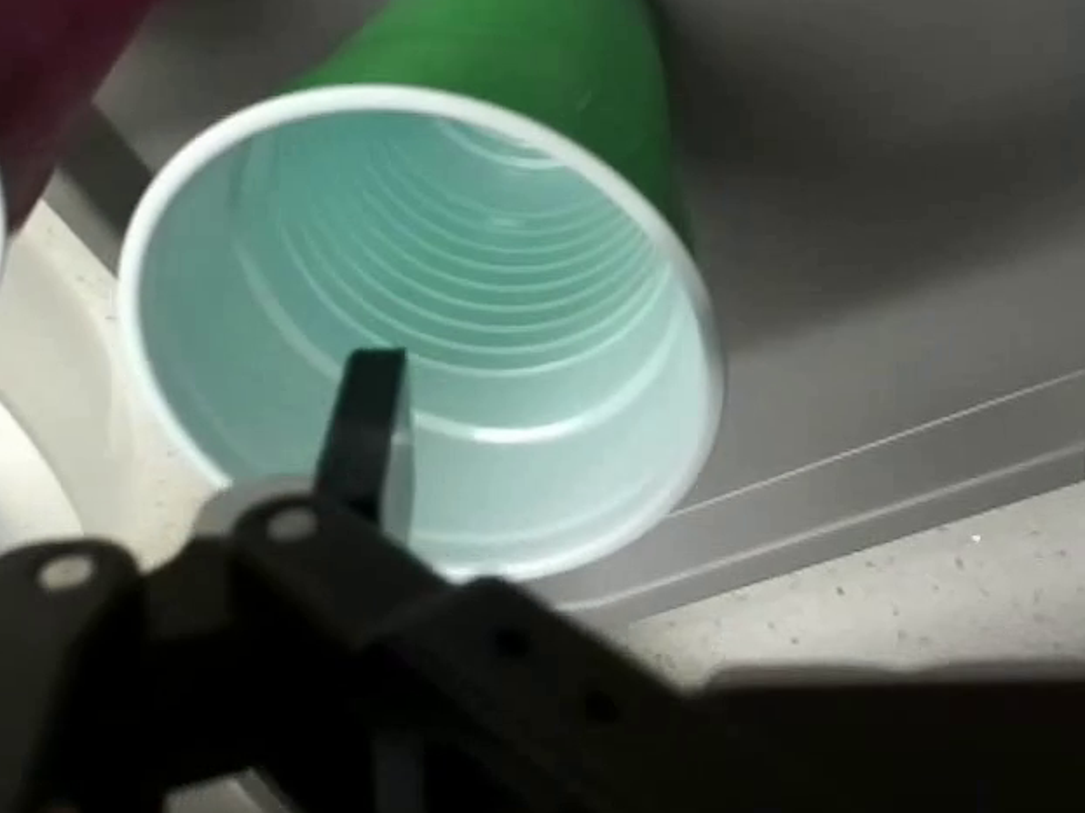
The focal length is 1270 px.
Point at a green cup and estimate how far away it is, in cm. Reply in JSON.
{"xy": [428, 208], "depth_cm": 26.5}
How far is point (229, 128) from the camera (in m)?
0.170
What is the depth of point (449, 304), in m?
0.254
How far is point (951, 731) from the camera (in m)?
0.088
